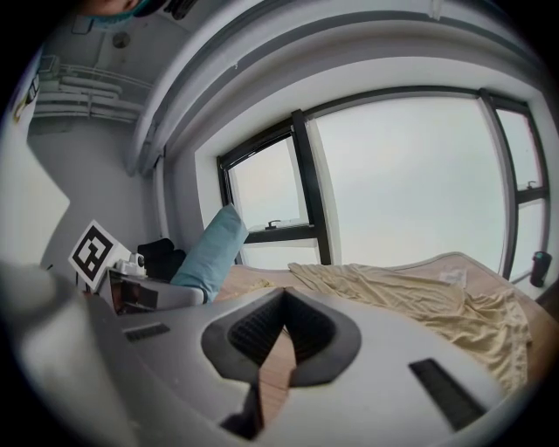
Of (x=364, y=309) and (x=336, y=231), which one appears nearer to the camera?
(x=364, y=309)

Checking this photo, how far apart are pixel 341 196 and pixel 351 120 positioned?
1.881ft

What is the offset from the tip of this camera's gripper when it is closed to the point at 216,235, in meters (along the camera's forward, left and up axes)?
(0.075, 0.090, 0.032)

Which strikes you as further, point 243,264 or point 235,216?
point 243,264

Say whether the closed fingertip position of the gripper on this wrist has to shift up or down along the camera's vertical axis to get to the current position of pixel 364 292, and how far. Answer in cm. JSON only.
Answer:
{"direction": "down", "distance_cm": 18.5}

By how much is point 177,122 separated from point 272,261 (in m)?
1.49

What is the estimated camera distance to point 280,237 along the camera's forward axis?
42.65 inches

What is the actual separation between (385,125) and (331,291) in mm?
1069

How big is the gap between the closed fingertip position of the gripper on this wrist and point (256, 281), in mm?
605

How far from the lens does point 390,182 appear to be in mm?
698

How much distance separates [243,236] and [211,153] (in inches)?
53.27

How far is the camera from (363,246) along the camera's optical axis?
833mm

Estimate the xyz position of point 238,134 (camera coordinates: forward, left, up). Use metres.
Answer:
(0.973, 0.378, 0.743)

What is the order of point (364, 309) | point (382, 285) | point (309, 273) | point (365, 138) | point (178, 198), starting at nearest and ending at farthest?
point (364, 309) → point (382, 285) → point (309, 273) → point (365, 138) → point (178, 198)

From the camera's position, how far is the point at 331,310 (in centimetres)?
6.6

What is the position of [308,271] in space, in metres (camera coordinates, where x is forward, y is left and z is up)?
(0.612, -0.128, -0.243)

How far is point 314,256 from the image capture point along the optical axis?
1004 millimetres

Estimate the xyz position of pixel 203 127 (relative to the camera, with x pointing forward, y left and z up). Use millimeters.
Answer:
(957, 730, 860)

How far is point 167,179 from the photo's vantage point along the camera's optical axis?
4.433 ft

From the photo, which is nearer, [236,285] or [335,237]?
[236,285]

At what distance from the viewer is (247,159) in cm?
118.0

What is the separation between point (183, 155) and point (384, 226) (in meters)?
1.96

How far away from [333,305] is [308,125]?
1.13m

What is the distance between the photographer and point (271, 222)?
116.8 cm

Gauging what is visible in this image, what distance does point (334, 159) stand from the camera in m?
0.85

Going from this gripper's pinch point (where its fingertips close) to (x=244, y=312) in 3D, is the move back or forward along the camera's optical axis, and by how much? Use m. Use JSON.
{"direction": "back", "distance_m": 0.040}

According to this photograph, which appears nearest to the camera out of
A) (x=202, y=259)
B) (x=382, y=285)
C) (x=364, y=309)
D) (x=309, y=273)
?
(x=364, y=309)
